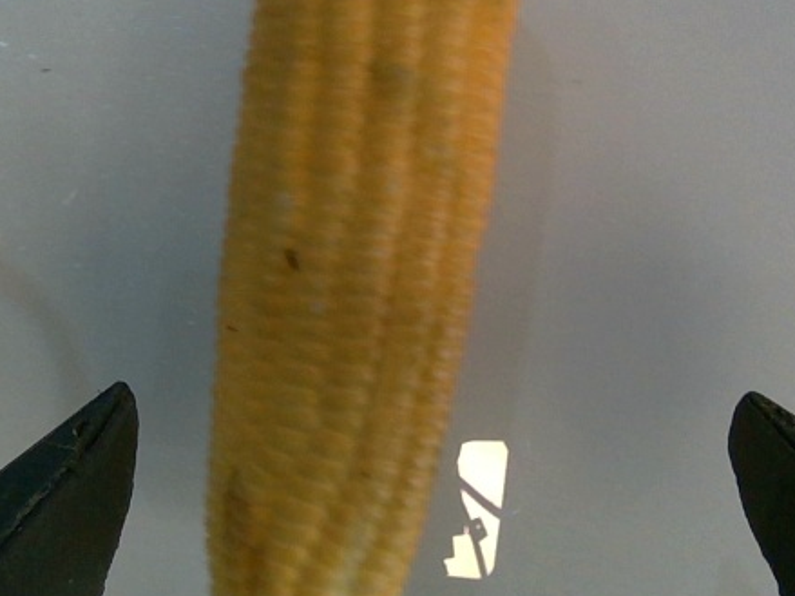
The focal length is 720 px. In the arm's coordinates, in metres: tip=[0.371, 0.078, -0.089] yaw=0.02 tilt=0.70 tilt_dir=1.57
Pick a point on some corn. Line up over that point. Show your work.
Corn: pixel (375, 73)
Where the gripper would land: (416, 409)
Gap right in the image: about -0.008 m
Gap up in the image: about 0.055 m
Image right, in the arm's axes = (cos(yaw), sin(yaw)) = (cos(0.02), sin(0.02)) = (1.000, 0.020)
Image up, in the arm's axes = (-sin(yaw), cos(yaw)) = (-0.020, 1.000)
Move = gap right * image right + gap up * image up = -0.008 * (1.000, 0.020) + 0.055 * (-0.020, 1.000) = (-0.009, 0.055) m
New position = tip + move = (0.371, 0.078) + (-0.009, 0.055) = (0.362, 0.133) m
Distance to move = sqrt((-0.009)^2 + 0.055^2) = 0.056 m
Lined up before moving (within 0.02 m)? 0.056 >= 0.02, so no
